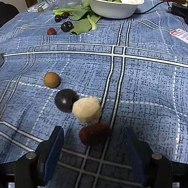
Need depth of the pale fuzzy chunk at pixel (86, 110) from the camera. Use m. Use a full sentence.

The z-distance from the camera to the pale fuzzy chunk at pixel (86, 110) is 0.14 m.

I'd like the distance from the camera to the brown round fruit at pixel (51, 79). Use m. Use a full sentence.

The brown round fruit at pixel (51, 79) appears at a camera distance of 0.17 m.

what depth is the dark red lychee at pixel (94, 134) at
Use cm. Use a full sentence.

The camera sees the dark red lychee at pixel (94, 134) at a depth of 12 cm.

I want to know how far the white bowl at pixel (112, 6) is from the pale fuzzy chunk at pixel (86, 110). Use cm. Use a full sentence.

A string stretched from the white bowl at pixel (112, 6) to the pale fuzzy chunk at pixel (86, 110) would measure 23 cm.

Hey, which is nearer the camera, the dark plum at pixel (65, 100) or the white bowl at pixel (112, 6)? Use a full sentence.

When the dark plum at pixel (65, 100) and the white bowl at pixel (112, 6) are compared by distance to the camera, the closer is the dark plum.

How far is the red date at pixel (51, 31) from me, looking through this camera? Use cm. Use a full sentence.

The red date at pixel (51, 31) sits 27 cm from the camera.

